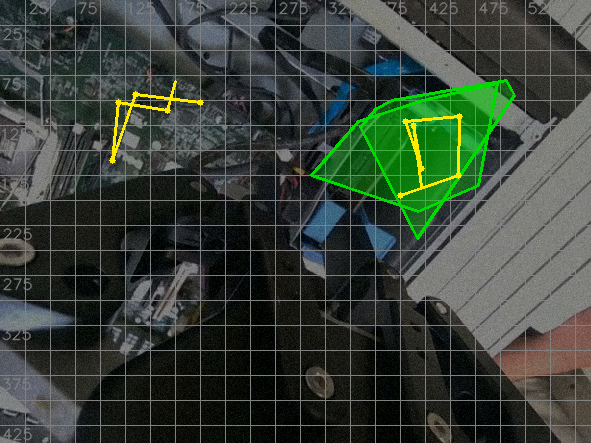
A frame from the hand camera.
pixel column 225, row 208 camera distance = 4.6 in.
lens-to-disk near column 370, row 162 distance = 8.3 in.
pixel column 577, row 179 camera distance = 14.1 in.
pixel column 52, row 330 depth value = 2.4 in.
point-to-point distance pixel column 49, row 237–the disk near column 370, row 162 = 6.8 in.
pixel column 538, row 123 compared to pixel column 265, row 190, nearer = Pixel column 265, row 190.
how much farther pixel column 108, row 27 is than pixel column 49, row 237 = 9.4 in.
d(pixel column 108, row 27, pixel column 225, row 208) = 11.2 in.
